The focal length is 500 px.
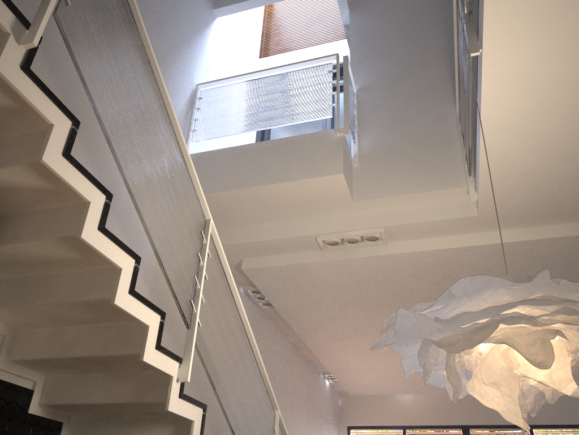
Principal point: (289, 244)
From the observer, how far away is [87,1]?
2163mm

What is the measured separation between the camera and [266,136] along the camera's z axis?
673 centimetres

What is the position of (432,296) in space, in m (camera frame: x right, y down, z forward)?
(1.60, 0.58, 5.62)

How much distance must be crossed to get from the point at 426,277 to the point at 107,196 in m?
3.77

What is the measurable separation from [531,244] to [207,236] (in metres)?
3.08

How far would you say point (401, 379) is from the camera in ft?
28.8

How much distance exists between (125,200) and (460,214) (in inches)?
112

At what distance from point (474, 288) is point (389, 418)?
8925mm

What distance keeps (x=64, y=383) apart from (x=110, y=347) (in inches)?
22.6

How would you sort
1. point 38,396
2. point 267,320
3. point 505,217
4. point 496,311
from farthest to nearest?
point 267,320 → point 505,217 → point 38,396 → point 496,311

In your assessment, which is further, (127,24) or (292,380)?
(292,380)

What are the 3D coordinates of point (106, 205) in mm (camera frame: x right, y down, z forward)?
(-806, -172, 2201)

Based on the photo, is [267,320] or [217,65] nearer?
[217,65]

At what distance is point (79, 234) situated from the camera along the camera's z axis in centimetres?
205

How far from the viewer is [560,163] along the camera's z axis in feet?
12.2

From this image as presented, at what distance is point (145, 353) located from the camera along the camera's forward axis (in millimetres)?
2379

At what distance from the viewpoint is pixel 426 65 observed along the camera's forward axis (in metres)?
5.16

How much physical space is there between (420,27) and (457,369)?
14.4ft

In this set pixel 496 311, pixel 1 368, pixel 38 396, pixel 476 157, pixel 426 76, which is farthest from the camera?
pixel 426 76

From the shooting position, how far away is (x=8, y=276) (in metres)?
2.54

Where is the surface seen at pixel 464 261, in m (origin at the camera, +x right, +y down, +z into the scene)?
(1.70, 0.16, 4.87)

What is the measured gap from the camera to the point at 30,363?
106 inches

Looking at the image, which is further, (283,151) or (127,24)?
(283,151)
